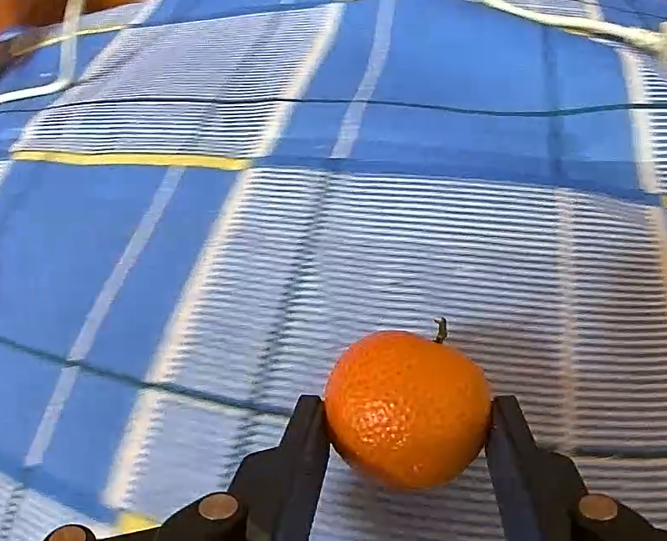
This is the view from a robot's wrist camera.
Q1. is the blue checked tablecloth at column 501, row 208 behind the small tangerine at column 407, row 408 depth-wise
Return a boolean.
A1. true

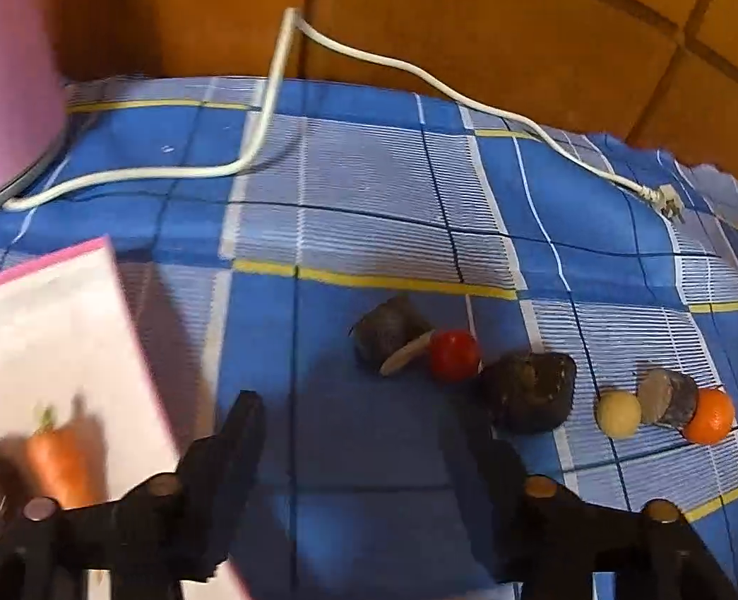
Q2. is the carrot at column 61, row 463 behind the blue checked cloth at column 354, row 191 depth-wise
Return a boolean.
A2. false

